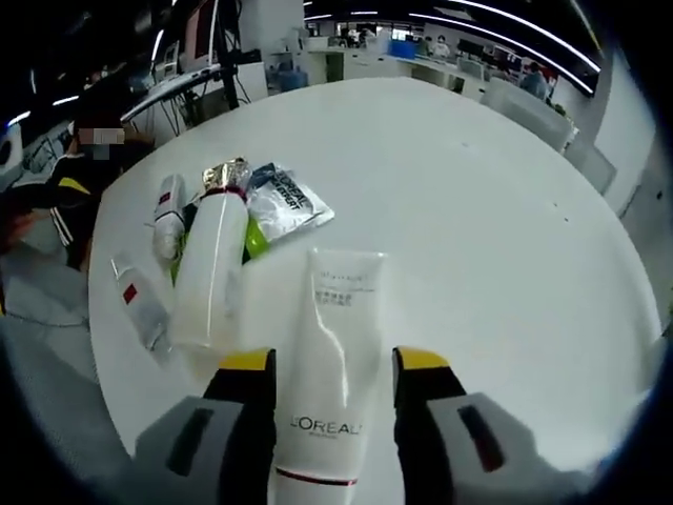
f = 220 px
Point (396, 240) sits 17.9 centimetres from the camera.
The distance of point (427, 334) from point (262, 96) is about 216.4 centimetres.
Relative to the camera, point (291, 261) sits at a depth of 16.9 centimetres.
